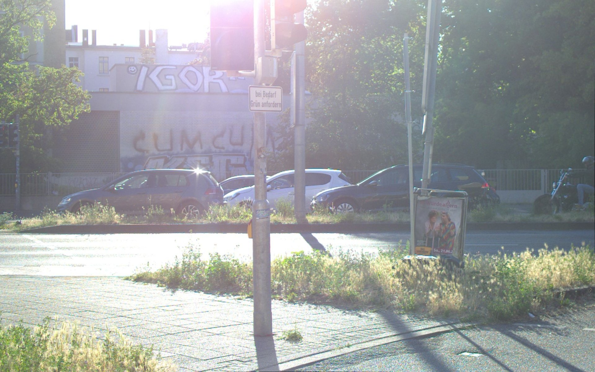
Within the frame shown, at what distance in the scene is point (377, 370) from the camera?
26.5 feet

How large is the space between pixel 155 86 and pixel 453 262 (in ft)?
134

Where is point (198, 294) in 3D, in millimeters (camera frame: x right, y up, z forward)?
(-1159, -1336, 12735)

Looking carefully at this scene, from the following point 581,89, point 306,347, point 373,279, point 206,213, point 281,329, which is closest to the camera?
point 306,347

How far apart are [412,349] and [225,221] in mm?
14224

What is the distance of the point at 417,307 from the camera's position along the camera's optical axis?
1098cm

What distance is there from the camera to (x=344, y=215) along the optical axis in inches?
932

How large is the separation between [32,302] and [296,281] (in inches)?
120

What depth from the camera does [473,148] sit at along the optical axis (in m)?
48.5

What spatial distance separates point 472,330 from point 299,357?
2210 millimetres

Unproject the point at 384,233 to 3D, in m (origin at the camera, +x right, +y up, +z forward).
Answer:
(1.87, -1.06, 22.31)

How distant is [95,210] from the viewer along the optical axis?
943 inches

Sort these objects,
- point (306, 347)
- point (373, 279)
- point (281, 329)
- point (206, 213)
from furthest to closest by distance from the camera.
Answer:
point (206, 213) > point (373, 279) > point (281, 329) > point (306, 347)

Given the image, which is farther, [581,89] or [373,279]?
[581,89]

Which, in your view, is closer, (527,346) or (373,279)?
(527,346)

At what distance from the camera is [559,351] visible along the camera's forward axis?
9.11 metres

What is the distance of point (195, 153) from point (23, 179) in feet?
37.6

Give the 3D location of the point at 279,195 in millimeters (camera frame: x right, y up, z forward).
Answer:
(-456, -376, 29701)

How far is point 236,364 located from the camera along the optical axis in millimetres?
8318

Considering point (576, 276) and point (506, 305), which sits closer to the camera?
point (506, 305)

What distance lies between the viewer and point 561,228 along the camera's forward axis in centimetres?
2270

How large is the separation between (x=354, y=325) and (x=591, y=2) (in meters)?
34.3

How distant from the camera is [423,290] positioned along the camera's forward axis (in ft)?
38.2
